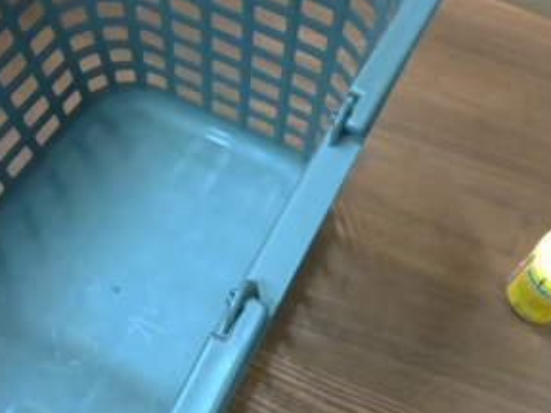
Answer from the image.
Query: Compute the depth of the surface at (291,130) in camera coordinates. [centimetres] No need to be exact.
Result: about 54 cm
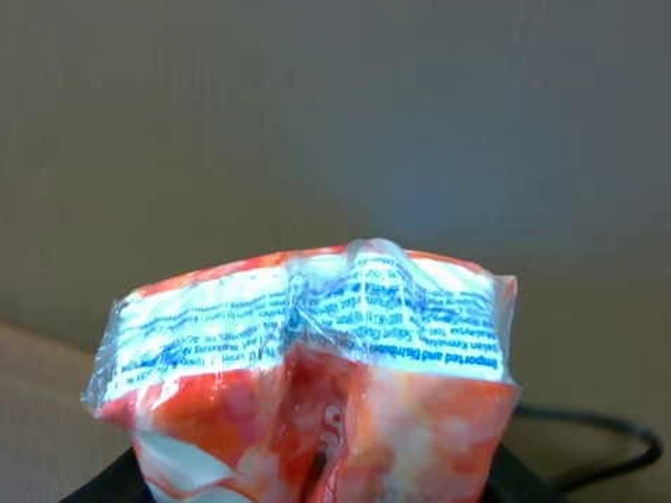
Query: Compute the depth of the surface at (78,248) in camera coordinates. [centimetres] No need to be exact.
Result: about 28 cm
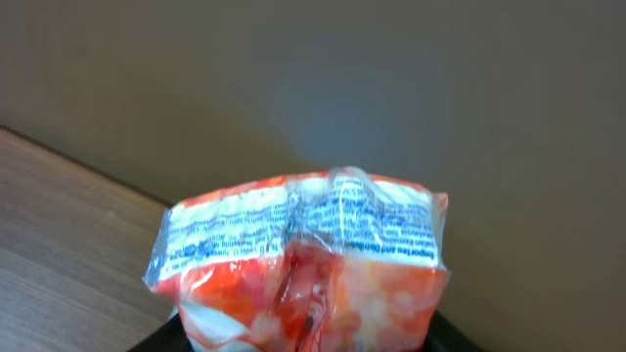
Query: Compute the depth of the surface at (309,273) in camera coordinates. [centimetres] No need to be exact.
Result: about 6 cm
